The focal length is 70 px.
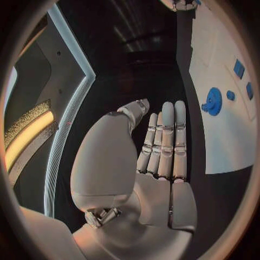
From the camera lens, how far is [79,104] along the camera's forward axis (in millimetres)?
1186

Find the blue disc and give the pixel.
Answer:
(212, 101)

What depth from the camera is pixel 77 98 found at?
114.4cm

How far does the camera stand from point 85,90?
49.21 inches
